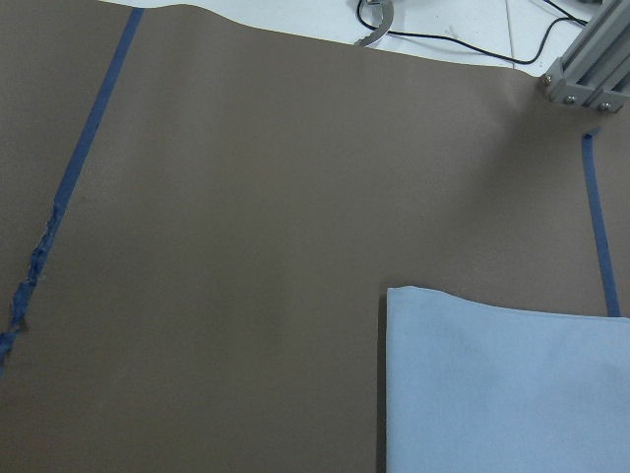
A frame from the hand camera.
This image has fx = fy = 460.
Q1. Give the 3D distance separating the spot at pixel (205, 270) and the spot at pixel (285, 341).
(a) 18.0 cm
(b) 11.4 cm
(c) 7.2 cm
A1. c

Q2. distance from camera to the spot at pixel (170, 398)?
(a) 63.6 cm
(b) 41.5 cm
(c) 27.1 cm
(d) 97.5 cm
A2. c

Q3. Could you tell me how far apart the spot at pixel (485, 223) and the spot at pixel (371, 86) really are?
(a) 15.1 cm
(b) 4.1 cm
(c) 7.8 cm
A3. a

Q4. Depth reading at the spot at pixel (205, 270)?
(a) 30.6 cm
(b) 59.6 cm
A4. a

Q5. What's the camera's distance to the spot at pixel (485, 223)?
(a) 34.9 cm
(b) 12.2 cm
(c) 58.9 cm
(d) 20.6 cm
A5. a

